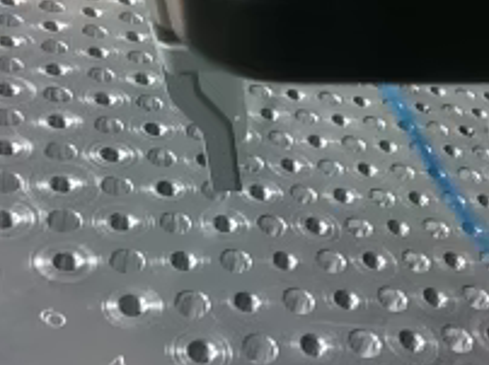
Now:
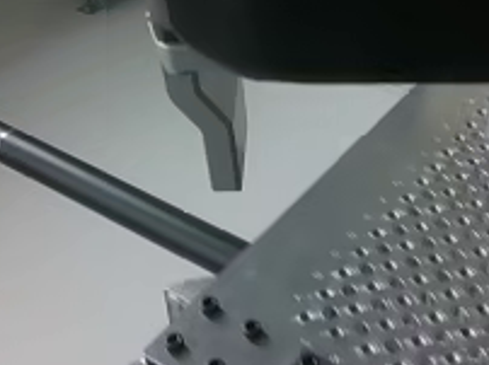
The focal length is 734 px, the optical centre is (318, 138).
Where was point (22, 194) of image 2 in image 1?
out of view
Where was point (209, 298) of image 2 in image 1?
out of view
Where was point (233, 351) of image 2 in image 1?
out of view
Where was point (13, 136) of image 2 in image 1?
out of view
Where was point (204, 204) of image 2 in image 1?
out of view
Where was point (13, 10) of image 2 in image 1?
out of view
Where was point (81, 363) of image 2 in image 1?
out of view
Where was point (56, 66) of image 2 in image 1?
out of view
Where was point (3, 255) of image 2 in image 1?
out of view
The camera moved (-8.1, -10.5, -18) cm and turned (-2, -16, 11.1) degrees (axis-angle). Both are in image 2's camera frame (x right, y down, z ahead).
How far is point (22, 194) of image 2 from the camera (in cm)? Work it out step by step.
In image 1: out of view, so can't triangulate
Depth by eye ≈ 161.5 cm
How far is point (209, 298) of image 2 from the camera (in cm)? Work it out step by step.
In image 1: out of view, so can't triangulate
Depth by eye ≈ 42.2 cm
